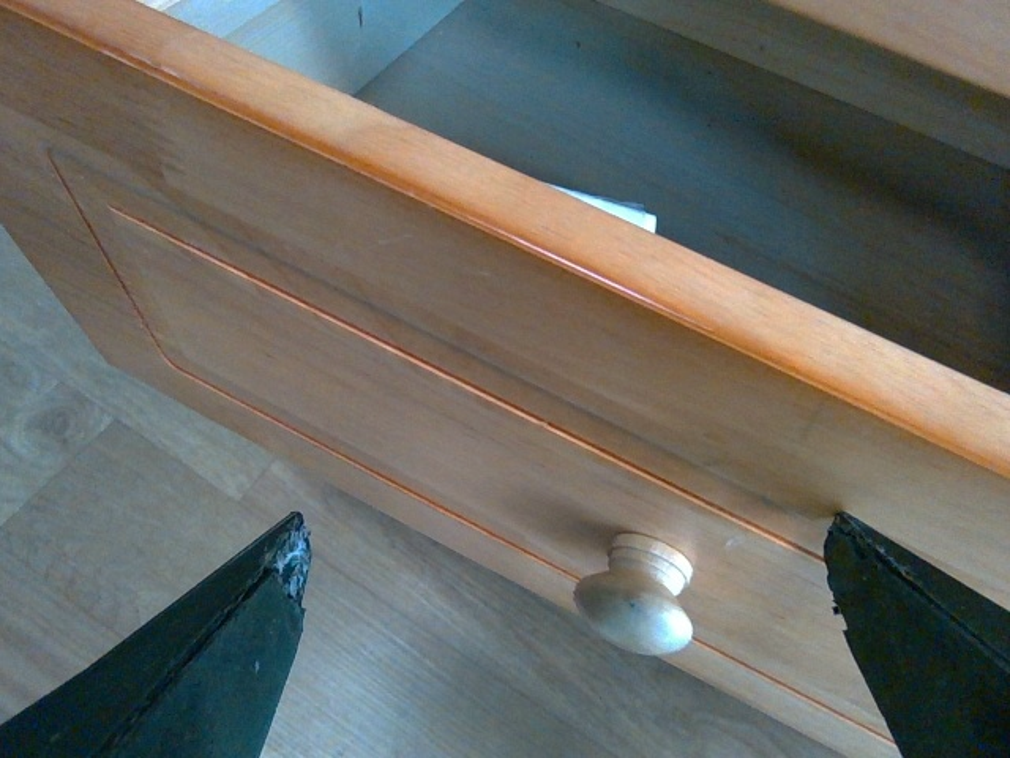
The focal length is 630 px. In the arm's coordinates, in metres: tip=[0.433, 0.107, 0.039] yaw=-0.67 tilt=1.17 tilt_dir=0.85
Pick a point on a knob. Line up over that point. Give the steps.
Knob: at (635, 594)
Spot straight below the gripper: below the image
Gap right in the image ≈ 0.018 m
Gap up in the image ≈ -0.004 m
Image right, in the arm's axes = (cos(yaw), sin(yaw)) = (cos(-0.67), sin(-0.67)) = (0.784, -0.621)
Image up, in the arm's axes = (-sin(yaw), cos(yaw)) = (0.621, 0.784)
Move = gap right × image right + gap up × image up = 0.018 × (0.784, -0.621) + (-0.004) × (0.621, 0.784) = (0.012, -0.014) m
Target = tip + move = (0.433, 0.107) + (0.012, -0.014) = (0.445, 0.093) m
Length of the move = √(0.012² + (-0.014)²) = 0.018 m
Already lined up (within 0.02 m)? 0.018 < 0.02, so yes
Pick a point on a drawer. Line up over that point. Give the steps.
Drawer: at (475, 363)
Spot straight below the gripper: below the image
Gap right in the image ≈ -0.015 m
Gap up in the image ≈ 0.026 m
Image right, in the arm's axes = (cos(yaw), sin(yaw)) = (cos(-0.67), sin(-0.67)) = (0.784, -0.621)
Image up, in the arm's axes = (-sin(yaw), cos(yaw)) = (0.621, 0.784)
Move = gap right × image right + gap up × image up = -0.015 × (0.784, -0.621) + 0.026 × (0.621, 0.784) = (0.004, 0.030) m
Target = tip + move = (0.433, 0.107) + (0.004, 0.030) = (0.437, 0.137) m
Length of the move = √(0.004² + 0.030²) = 0.030 m
Already lined up (within 0.02 m)? 0.030 ≥ 0.02, so no
